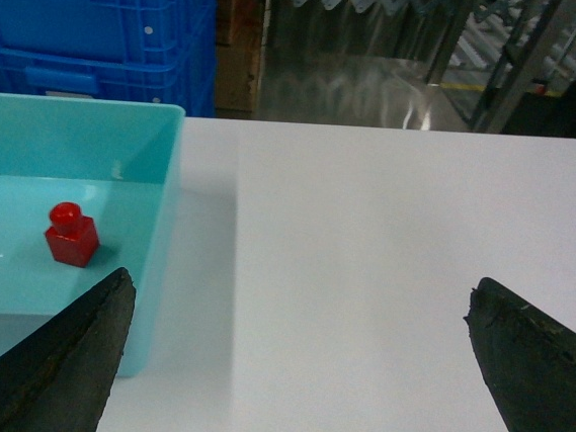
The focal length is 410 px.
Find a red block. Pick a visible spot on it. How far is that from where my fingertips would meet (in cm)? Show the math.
Where the fingertips would meet: pixel (294, 290), depth ≈ 10.1 cm
Red block: pixel (73, 240), depth ≈ 34.6 cm
Forward = object depth - fingertip depth = 34.6 - 10.1 = 24.5 cm
Right of the fingertips ≈ -16.6 cm
Down from the fingertips ≈ 1.3 cm
Straight-line distance = sqrt(forward^2 + right^2 + down^2) = sqrt(24.5^2 + (-16.6)^2 + 1.3^2) = 29.6 cm
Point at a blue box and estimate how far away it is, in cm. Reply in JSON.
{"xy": [113, 4], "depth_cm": 52.3}
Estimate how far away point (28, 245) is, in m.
0.386
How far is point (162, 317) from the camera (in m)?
0.352
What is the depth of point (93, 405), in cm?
8.2
